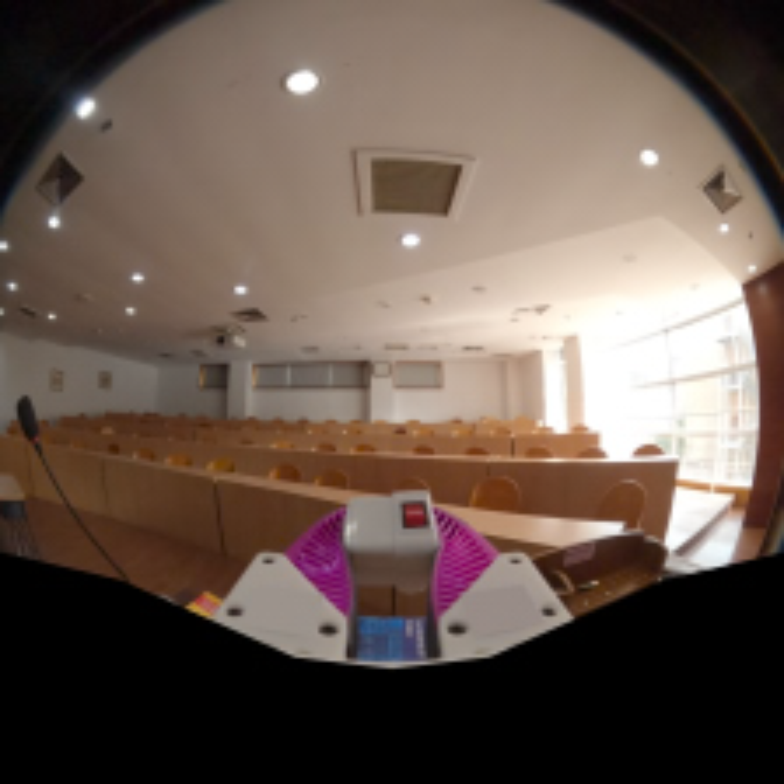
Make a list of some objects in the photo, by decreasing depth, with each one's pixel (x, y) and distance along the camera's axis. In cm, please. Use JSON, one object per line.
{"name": "wooden chair", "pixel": [285, 470], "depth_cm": 305.9}
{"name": "wooden chair", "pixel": [330, 477], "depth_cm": 286.6}
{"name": "wooden chair", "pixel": [495, 491], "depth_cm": 231.5}
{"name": "wooden chair", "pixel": [624, 502], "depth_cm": 149.1}
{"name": "square ceiling vent", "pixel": [411, 183], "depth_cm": 122.4}

